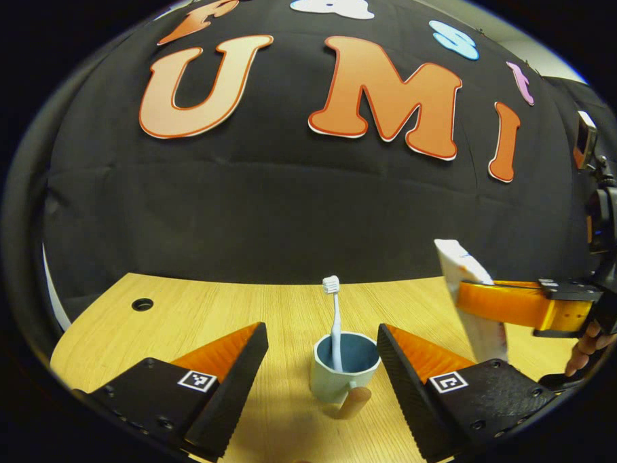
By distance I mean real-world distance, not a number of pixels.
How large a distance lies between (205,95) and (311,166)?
0.989 ft

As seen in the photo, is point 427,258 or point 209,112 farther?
point 427,258

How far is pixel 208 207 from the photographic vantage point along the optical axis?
0.446 m

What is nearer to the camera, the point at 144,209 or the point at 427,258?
the point at 144,209

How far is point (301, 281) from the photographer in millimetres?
553

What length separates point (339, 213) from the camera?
48.8 cm

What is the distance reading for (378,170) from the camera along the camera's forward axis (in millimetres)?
453

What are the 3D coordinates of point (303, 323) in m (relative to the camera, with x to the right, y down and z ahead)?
(-0.011, 0.201, 0.386)

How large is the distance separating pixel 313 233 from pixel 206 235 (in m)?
0.256

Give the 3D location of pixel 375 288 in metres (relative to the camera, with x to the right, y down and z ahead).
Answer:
(0.174, 0.170, 0.535)

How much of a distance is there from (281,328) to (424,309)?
33.0 centimetres

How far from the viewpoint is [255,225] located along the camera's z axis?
1.566 feet

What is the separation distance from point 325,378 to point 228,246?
394 mm

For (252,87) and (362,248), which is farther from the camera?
(362,248)

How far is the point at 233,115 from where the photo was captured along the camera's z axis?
0.366 metres

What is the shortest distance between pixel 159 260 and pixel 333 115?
58.2 centimetres

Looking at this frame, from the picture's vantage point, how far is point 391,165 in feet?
1.480

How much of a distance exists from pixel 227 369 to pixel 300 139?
1.431 feet

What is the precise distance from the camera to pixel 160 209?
1.404 feet

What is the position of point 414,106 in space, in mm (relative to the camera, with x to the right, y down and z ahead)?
(241, -336, 387)

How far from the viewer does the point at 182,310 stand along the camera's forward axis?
374mm
